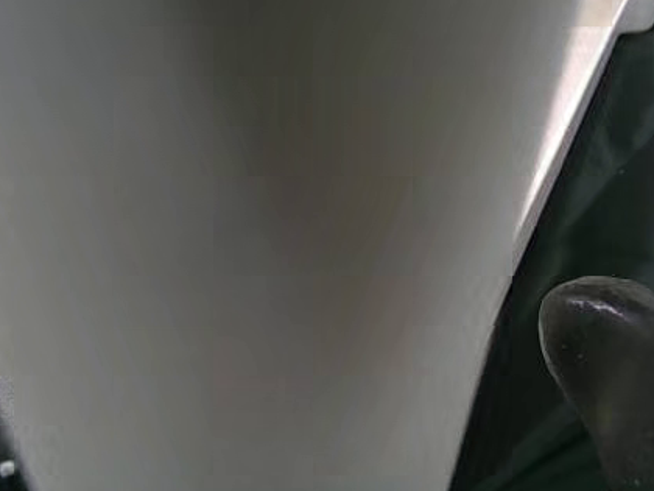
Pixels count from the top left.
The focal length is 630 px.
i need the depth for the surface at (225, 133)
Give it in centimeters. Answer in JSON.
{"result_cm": 5.1}
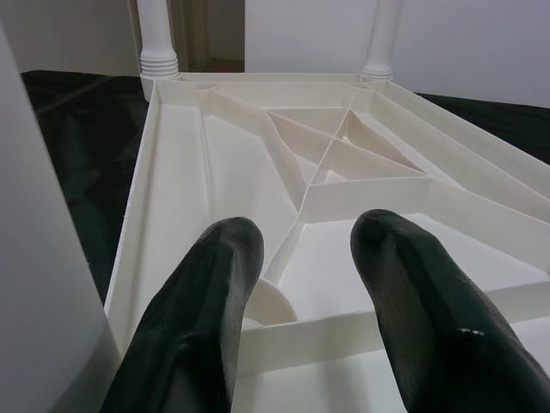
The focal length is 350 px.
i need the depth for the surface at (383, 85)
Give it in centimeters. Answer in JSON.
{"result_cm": 50.6}
